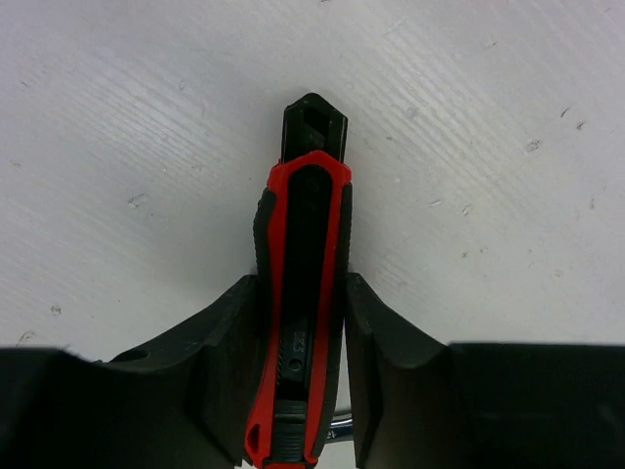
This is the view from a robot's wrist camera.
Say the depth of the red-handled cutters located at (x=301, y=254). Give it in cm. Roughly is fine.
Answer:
about 12 centimeters
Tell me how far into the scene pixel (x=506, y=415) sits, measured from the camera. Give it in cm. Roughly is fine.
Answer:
about 3 centimeters
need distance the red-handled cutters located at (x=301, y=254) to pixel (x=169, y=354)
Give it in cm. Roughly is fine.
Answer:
about 6 centimeters
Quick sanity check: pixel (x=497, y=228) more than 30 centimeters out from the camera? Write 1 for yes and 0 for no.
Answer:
0
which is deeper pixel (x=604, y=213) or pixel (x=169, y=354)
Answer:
pixel (x=604, y=213)
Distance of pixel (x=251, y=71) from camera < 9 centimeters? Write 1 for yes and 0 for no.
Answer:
0
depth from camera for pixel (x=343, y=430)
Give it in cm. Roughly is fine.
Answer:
about 18 centimeters
